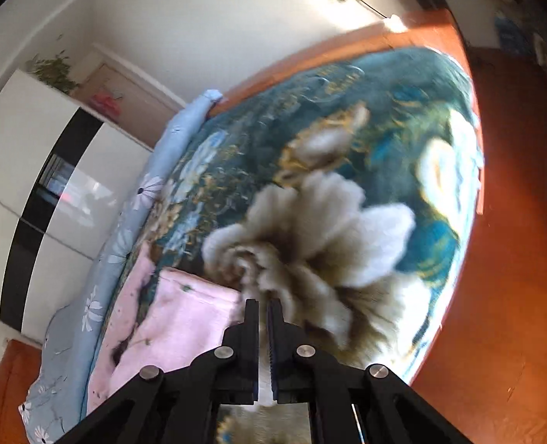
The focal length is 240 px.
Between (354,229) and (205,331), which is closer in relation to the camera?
(354,229)

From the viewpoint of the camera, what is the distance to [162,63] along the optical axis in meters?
2.30

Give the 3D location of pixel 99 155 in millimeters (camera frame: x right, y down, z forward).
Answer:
(-1428, -594, 1518)

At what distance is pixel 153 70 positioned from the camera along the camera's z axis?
8.229 ft

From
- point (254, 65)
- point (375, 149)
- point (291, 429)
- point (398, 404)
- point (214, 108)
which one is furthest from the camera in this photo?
point (254, 65)

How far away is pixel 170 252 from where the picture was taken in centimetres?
37.9

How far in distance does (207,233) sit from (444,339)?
0.940ft

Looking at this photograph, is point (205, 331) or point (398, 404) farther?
point (205, 331)

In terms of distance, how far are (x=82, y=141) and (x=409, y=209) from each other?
218.4 cm

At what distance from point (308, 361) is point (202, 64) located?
291.3 cm

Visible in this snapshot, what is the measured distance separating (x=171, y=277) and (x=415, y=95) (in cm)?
34.2

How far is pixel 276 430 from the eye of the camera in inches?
4.65

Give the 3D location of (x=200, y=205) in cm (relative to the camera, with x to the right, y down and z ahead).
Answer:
(-12.0, -2.8, 37.5)

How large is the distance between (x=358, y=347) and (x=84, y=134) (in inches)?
86.89

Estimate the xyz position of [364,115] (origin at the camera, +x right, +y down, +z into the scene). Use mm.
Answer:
(95, -112, 216)

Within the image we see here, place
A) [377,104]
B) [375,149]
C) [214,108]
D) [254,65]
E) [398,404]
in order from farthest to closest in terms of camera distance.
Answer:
[254,65]
[214,108]
[377,104]
[375,149]
[398,404]

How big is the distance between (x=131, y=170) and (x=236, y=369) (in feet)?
6.93

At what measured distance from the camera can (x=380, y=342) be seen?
0.387 ft

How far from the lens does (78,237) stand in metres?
1.48

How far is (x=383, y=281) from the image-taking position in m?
0.14

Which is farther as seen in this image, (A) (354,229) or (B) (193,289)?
(B) (193,289)

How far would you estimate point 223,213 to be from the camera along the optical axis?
303 millimetres

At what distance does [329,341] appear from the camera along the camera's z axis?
0.445ft
